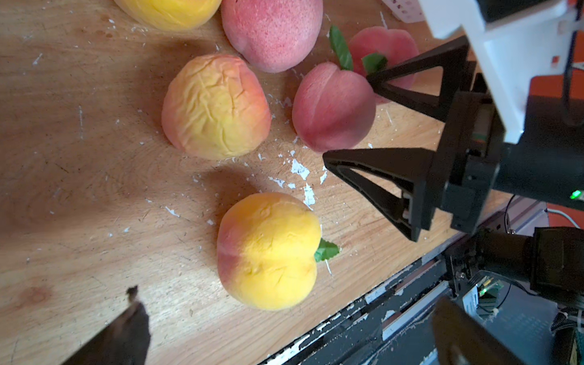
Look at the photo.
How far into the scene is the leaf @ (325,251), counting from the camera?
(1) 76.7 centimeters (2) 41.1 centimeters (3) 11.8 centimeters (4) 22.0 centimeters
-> 4
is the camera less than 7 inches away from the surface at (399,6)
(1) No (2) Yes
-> 1
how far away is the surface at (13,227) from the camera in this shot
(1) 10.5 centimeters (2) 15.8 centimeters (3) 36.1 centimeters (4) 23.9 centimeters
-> 2
